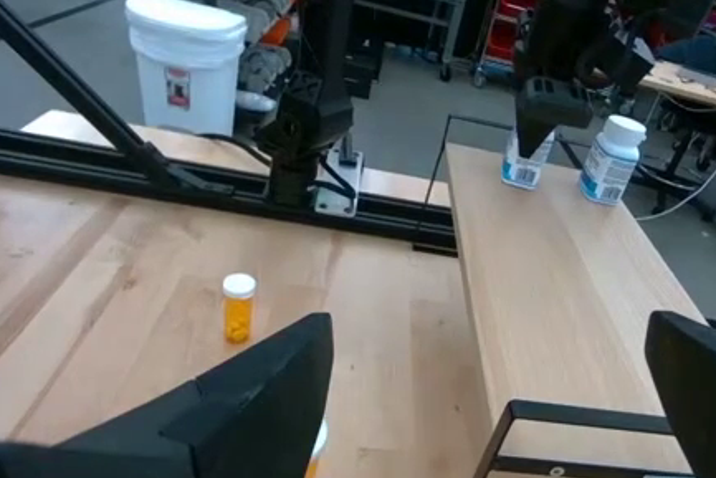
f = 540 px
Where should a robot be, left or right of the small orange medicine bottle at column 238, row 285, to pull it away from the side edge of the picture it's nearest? Right
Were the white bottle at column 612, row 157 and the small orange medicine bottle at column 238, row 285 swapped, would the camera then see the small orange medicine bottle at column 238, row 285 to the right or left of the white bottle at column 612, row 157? Right
